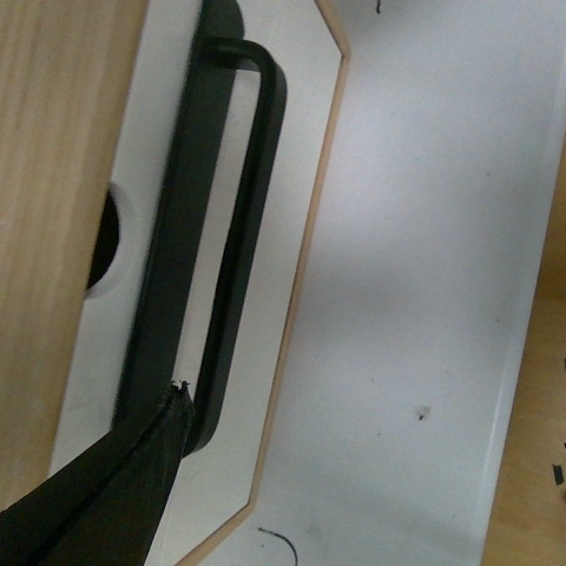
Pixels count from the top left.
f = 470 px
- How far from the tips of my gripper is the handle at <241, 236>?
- roughly 99 mm
